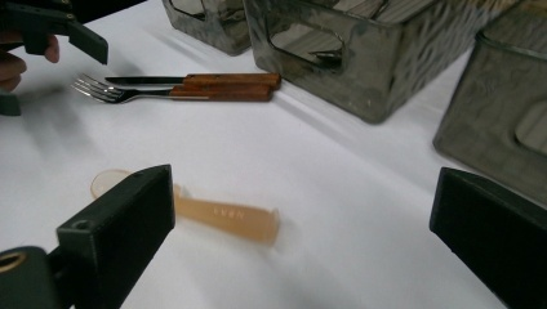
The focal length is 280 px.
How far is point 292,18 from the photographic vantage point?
0.208 meters

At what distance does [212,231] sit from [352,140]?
11.5 centimetres

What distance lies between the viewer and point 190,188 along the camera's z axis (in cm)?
19.4

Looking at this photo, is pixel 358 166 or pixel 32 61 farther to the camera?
pixel 32 61

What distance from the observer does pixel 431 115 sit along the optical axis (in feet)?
0.686

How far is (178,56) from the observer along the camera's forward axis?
0.331m

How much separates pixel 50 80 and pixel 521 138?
447mm

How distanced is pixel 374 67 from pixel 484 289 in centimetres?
13.3

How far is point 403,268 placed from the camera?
5.57 inches

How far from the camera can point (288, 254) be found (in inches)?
6.09

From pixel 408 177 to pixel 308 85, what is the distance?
0.110 meters

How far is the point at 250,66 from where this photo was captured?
0.292 meters

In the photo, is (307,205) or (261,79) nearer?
(307,205)

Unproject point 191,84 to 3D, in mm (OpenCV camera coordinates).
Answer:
(-78, -67, 268)

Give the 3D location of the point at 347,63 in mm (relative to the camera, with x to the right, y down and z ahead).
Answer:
(51, -63, 193)

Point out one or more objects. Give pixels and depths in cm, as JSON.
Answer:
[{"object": "spoon", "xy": [212, 215], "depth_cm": 16.2}]

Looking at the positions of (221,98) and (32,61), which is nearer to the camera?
(221,98)

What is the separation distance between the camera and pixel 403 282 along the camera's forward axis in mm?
137
